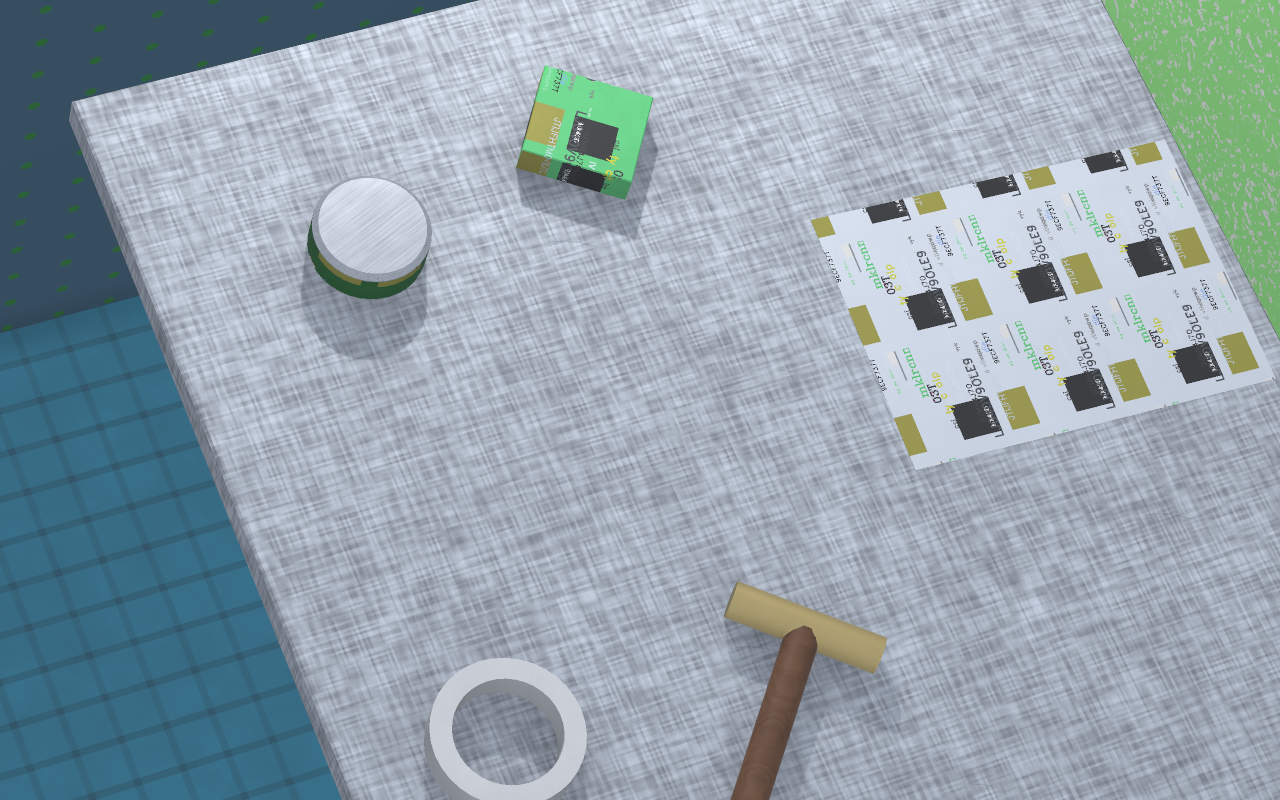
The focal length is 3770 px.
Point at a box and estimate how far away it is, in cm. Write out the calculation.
Position in the image: (585, 132)
Endpoints: (530, 116), (640, 148)
Apparent span = √((640 - 530)² + (148 - 116)²) = 115 px
Real span ≈ 8.3 cm
Distance from the camera = focal length · real span / apparent span = 3770 · 8.3 / 115 = 272.1 cm
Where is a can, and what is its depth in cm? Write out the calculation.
Position in the image: (369, 237)
Endpoints: (354, 296), (384, 178)
Apparent span = √((384 - 354)² + (296 - 178)²) = 122 px
Real span ≈ 8.8 cm
Distance from the camera = focal length · real span / apparent span = 3770 · 8.8 / 122 = 271.9 cm
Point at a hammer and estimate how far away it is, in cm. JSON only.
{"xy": [790, 673], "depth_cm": 256.6}
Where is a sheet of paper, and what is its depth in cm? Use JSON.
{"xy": [1040, 303], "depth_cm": 277.2}
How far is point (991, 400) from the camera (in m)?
2.73
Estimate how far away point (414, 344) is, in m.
2.65
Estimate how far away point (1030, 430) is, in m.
2.72
